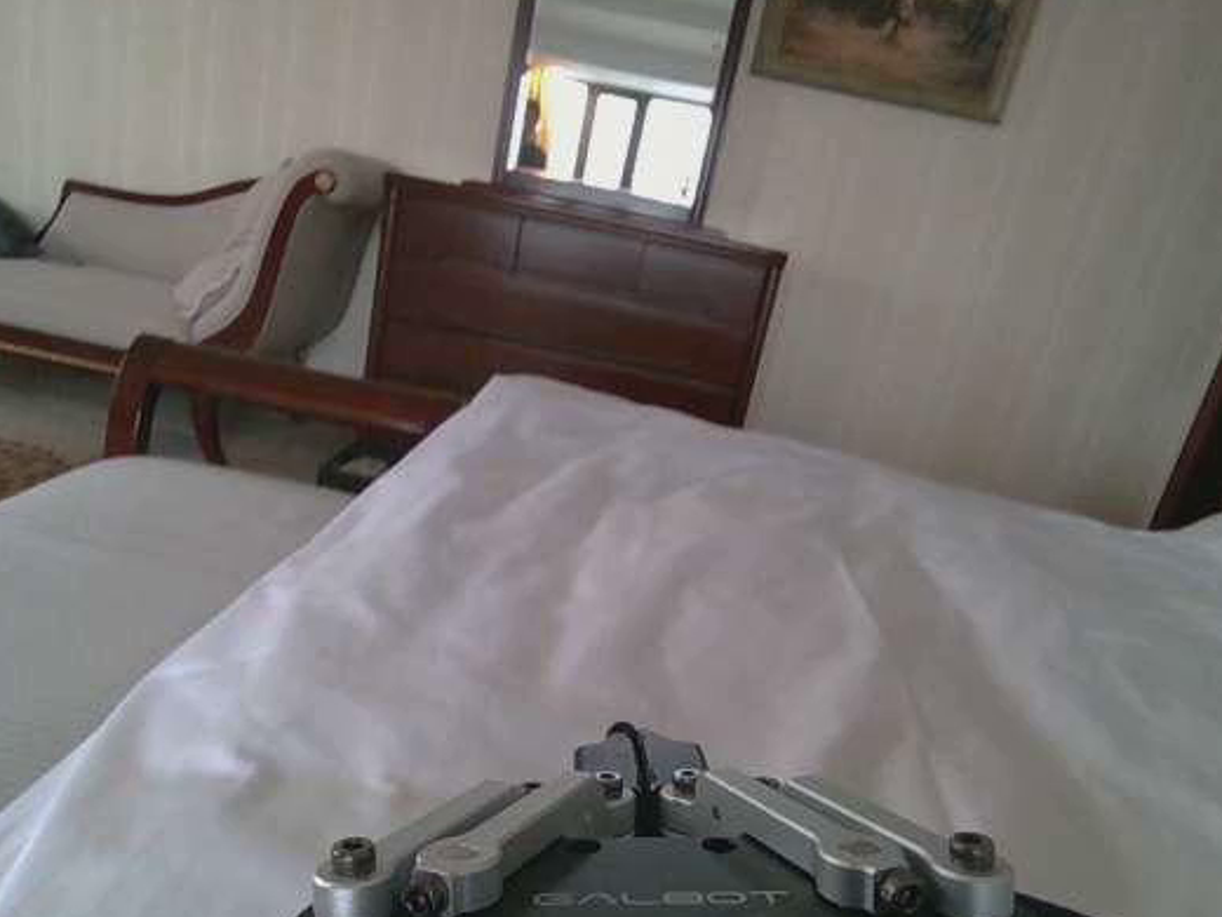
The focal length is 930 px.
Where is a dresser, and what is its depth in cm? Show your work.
Position in the image: (501, 280)
Opposite edges: (379, 272), (761, 340)
Apparent size = sqrt((761 - 379)**2 + (340 - 272)**2) = 388 px
Physical size ~ 113.1 cm
Depth = focal length * physical size / apparent size = 930 * 113.1 / 388 = 271.1 cm
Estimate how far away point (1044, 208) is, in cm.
297.8
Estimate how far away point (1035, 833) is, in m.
0.46
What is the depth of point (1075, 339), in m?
3.10
